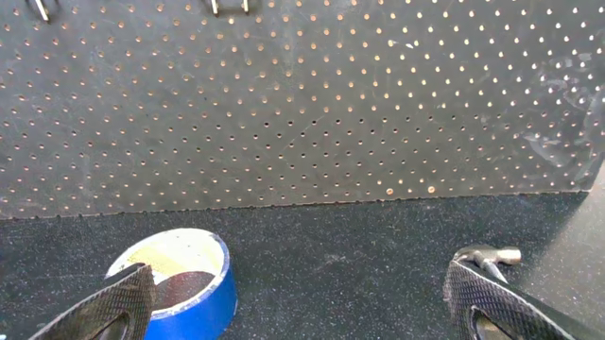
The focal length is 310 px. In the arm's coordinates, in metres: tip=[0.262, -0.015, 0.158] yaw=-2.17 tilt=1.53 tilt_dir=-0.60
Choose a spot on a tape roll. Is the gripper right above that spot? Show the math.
Tape roll: pixel (180, 278)
Where the gripper would land: below the picture
Gap right in the picture ~ -0.120 m
Gap up in the picture ~ 0.126 m
Picture right, in the arm's axes = (cos(yaw), sin(yaw)) = (cos(-2.17), sin(-2.17)) = (-0.564, -0.826)
Picture up, in the arm's axes = (-sin(yaw), cos(yaw)) = (0.826, -0.564)
Move = gap right * picture right + gap up * picture up = -0.120 * (-0.564, -0.826) + 0.126 * (0.826, -0.564) = (0.172, 0.028) m
Goal = tip + move = (0.262, -0.015) + (0.172, 0.028) = (0.434, 0.013) m
Distance to move = sqrt(0.172**2 + 0.028**2) = 0.174 m
Lined up (within 0.02 m)? 0.174 >= 0.02, so no
